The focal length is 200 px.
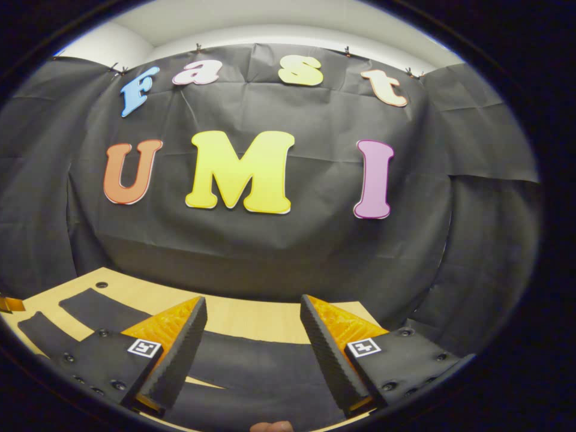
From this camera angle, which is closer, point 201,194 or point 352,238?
point 201,194

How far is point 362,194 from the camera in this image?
2.059 ft

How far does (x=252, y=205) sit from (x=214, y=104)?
0.472 m

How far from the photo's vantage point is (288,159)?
60.4 centimetres

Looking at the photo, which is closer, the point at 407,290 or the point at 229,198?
the point at 229,198

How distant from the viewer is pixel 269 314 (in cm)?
55.1

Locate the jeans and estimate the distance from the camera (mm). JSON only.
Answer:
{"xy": [258, 366], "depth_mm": 297}

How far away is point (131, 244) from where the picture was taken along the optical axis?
0.560m

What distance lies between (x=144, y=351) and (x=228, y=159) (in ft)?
2.053

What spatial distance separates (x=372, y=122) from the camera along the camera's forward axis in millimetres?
642

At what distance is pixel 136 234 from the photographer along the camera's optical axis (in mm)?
558

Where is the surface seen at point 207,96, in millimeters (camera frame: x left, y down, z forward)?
(284, -540, 569)

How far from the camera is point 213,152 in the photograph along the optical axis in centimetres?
58.1

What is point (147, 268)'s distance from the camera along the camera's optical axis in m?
0.592

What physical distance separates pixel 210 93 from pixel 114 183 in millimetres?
574

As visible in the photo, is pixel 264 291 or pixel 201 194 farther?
pixel 264 291

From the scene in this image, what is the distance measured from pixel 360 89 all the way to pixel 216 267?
105.3cm

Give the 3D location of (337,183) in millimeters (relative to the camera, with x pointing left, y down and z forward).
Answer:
(-167, -122, 618)
